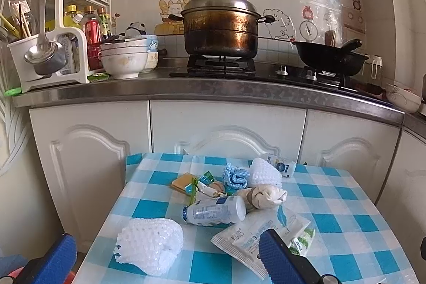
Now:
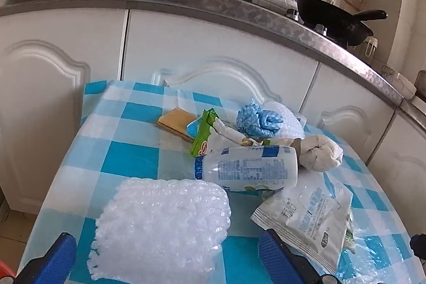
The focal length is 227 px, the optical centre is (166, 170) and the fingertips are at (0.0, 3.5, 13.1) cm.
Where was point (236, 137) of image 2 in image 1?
[209, 192]
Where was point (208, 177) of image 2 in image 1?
[189, 217]
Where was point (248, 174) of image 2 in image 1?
[208, 215]
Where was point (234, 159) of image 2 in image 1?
[201, 207]
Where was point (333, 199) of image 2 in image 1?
[284, 227]
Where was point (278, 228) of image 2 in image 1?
[227, 246]
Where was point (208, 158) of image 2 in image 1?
[190, 207]
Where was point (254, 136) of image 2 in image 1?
[228, 188]
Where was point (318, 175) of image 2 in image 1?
[271, 211]
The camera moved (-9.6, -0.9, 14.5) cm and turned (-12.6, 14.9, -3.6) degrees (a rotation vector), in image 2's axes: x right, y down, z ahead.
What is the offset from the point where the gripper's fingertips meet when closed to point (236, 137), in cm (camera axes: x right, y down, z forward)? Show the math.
Same point in image 1: (209, 192)
Lens distortion: small
With the camera's turn undone = (209, 192) rotated by (12.6, -14.9, 3.6) degrees = (149, 142)
Shift in x = 149 - 236 = -87 px
Pixels from centre = 149 - 166 = -17 px
Depth = (focal length * move right - pixels from centre * move ahead) / shift = (227 * (-9.6) - (-17) * 14.5) / (-87) = (-2179.2 - (-246.5)) / (-87) = -1932.7 / (-87) = 22.2 cm
Right of the camera ~ 7.0 cm
Down from the camera ~ -3.3 cm
From the fingertips = (right, down, depth) - fingertips = (7.0, -3.3, 22.2) - (0.0, 3.5, 13.1) = (7.0, -6.8, 9.1) cm
Between the fingers? no
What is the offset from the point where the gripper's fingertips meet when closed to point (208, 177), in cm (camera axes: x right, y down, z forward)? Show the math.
Same point in image 1: (189, 217)
Lens distortion: small
With the camera's turn undone = (189, 217) rotated by (12.6, -14.9, 3.6) degrees = (128, 166)
Shift in x = 128 - 208 = -80 px
Pixels from centre = 128 - 166 = -38 px
Depth = (focal length * move right - pixels from centre * move ahead) / shift = (227 * (-9.6) - (-38) * 14.5) / (-80) = (-2179.2 - (-551)) / (-80) = -1628.2 / (-80) = 20.4 cm
Right of the camera = (x - centre x) * depth / focal length = (208 - 166) * 20.4 / 227 = 3.8 cm
Down from the camera = (y - centre y) * depth / focal length = (177 - 170) * 20.4 / 227 = 0.6 cm
From the fingertips = (right, down, depth) - fingertips = (3.8, 0.6, 20.4) - (0.0, 3.5, 13.1) = (3.8, -2.9, 7.3) cm
Between the fingers? no
